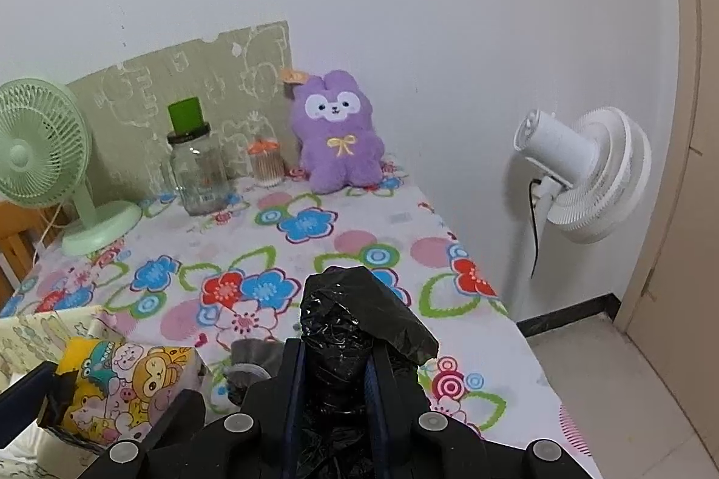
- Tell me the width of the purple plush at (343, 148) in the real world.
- Close to 0.119 metres.
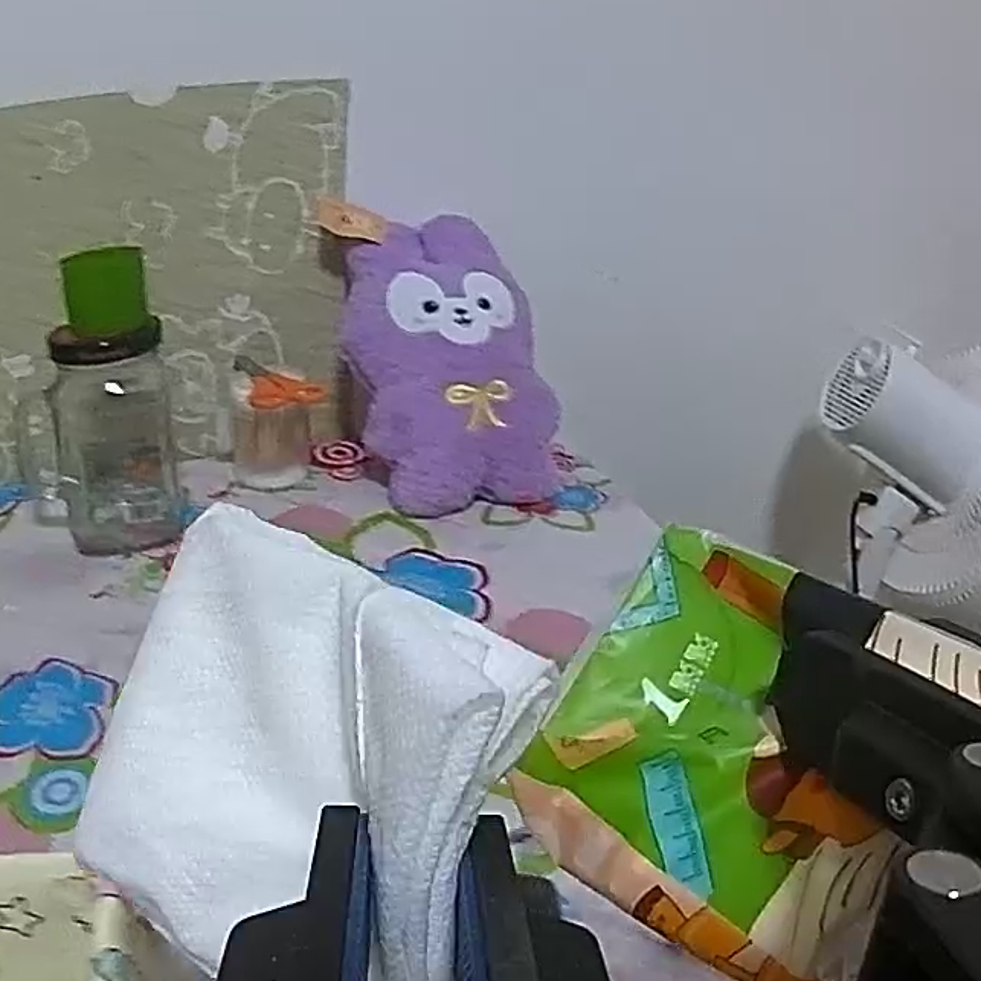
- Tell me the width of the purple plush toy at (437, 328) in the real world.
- Close to 0.117 metres.
